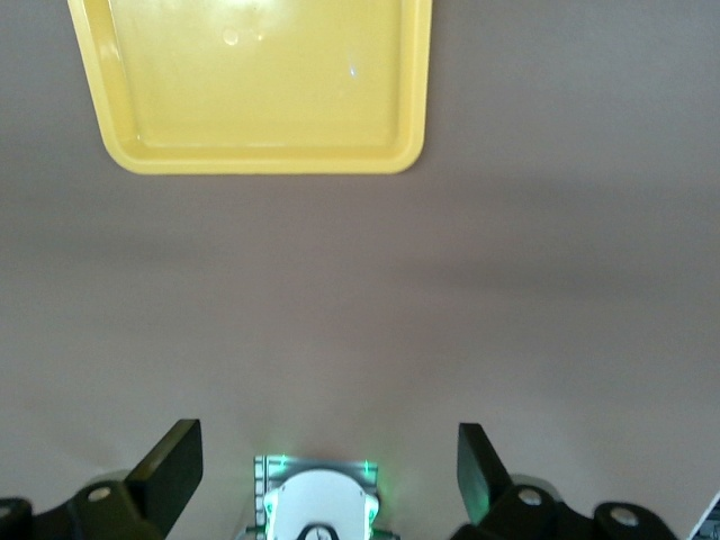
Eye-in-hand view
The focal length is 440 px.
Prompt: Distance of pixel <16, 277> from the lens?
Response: 54.5 centimetres

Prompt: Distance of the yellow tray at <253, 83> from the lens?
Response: 45.1 centimetres

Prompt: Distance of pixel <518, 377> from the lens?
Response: 61.5 centimetres

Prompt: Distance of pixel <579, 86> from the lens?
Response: 45.2 centimetres

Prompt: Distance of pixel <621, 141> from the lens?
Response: 47.6 centimetres

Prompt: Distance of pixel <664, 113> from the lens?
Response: 46.4 centimetres

